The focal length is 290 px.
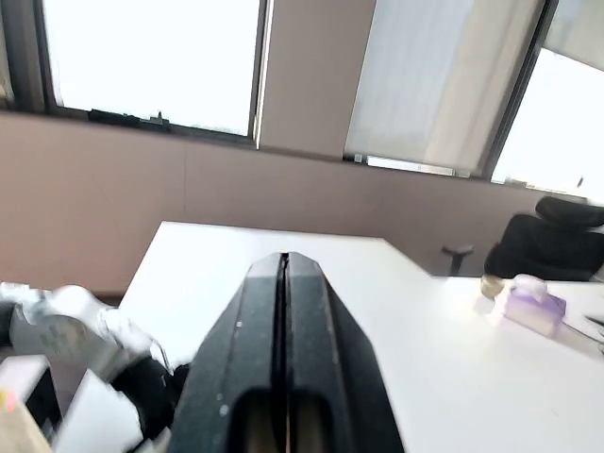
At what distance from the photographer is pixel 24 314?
0.29 m

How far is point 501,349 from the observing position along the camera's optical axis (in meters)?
0.55

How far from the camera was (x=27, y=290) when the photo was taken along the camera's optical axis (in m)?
0.30

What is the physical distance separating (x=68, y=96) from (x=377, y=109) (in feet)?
4.64

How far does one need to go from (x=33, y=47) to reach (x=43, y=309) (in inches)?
50.72

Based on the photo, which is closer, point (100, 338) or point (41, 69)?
point (100, 338)

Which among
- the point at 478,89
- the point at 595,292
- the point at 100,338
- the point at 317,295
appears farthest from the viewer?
the point at 478,89

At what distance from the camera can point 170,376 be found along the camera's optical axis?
318 mm

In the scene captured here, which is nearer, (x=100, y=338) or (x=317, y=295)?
(x=317, y=295)

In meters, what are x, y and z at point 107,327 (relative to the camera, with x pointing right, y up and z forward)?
(-0.206, -0.093, 0.315)

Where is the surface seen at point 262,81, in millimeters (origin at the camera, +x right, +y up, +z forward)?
(-142, 707, 1256)

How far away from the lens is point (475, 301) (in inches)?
28.62

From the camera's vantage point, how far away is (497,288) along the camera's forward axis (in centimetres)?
75.6

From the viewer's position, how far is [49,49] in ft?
3.51

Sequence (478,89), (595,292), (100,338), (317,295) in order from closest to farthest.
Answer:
1. (317,295)
2. (100,338)
3. (595,292)
4. (478,89)

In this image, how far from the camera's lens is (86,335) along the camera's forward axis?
0.990ft

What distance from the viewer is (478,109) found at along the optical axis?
167.1cm

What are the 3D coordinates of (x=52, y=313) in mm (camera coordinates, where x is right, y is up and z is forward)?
(-248, -72, 292)

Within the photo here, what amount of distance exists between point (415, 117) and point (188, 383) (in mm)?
1829

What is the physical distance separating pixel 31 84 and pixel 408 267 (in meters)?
1.52

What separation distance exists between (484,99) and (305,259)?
208.7cm

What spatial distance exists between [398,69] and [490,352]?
1.44 meters

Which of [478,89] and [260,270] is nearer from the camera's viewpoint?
[260,270]
